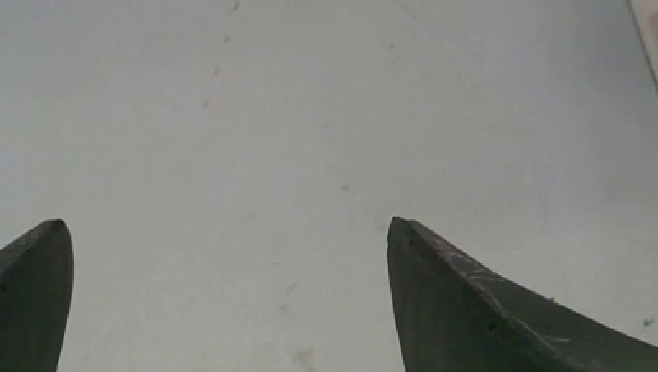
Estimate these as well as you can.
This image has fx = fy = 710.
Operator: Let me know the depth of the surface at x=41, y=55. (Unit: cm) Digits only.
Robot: 24.8
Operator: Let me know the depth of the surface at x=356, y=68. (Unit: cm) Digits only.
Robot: 33.1
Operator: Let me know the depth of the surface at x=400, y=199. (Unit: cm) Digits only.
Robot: 34.1
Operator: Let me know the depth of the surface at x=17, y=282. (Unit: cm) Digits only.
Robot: 10.8
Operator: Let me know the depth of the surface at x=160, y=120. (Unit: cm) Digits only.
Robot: 27.3
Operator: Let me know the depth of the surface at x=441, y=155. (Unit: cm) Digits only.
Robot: 35.8
